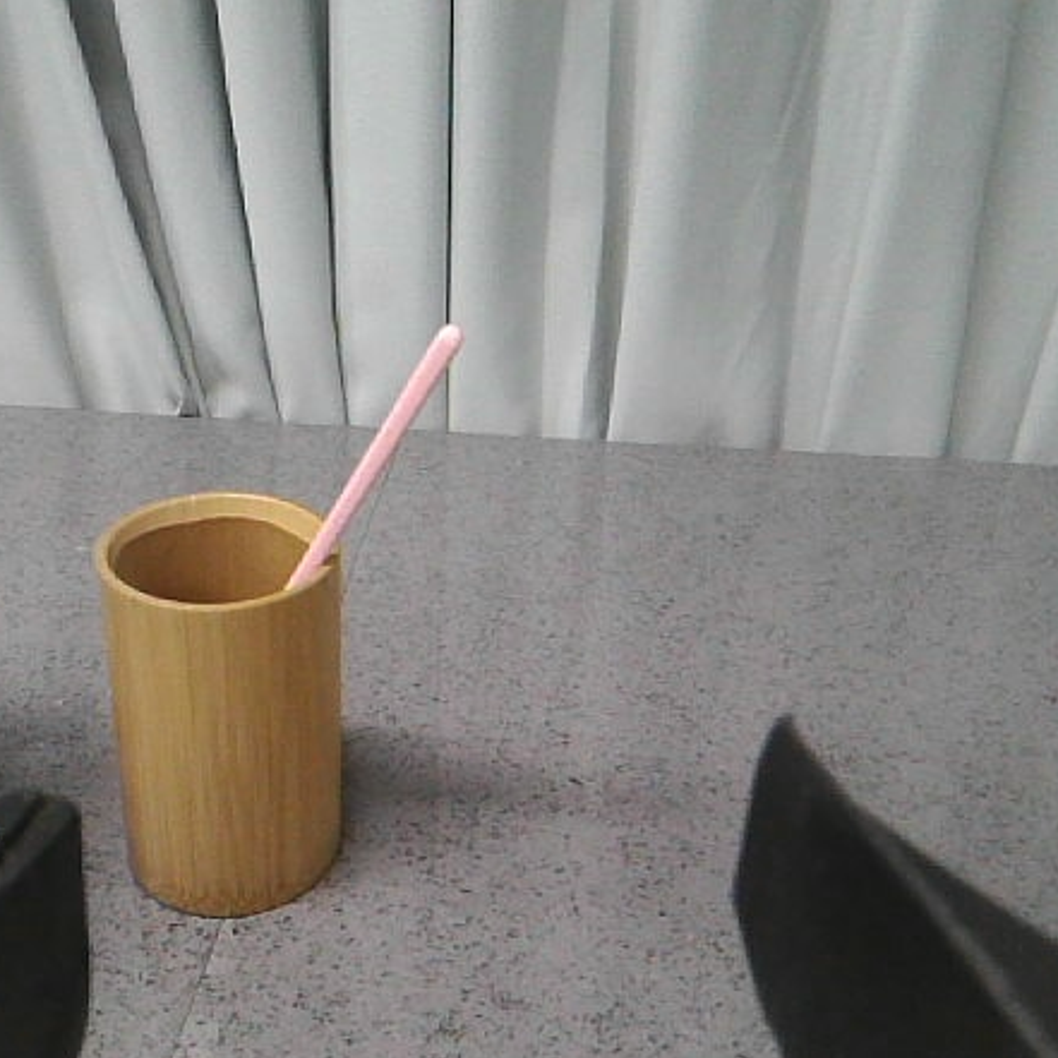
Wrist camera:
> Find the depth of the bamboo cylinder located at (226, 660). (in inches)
14.6
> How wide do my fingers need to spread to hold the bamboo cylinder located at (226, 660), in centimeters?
7.6
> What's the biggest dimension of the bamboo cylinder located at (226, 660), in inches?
5.9
